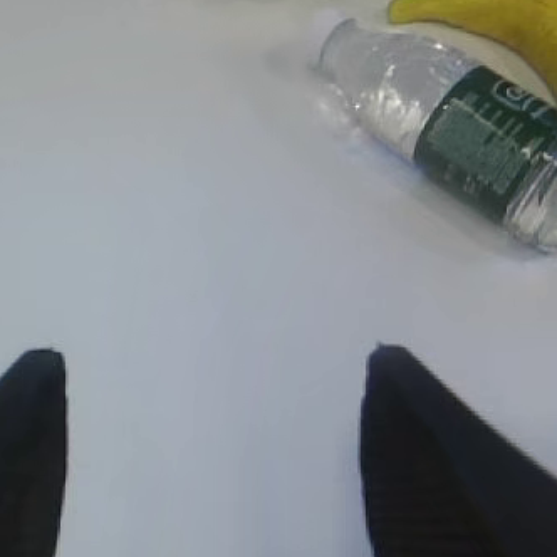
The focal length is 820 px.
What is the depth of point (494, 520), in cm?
7.6
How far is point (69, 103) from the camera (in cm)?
47.5
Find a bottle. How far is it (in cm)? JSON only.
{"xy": [494, 143], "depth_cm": 38.8}
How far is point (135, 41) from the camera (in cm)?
50.7
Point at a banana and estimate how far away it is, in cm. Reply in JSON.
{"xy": [517, 9], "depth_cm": 47.9}
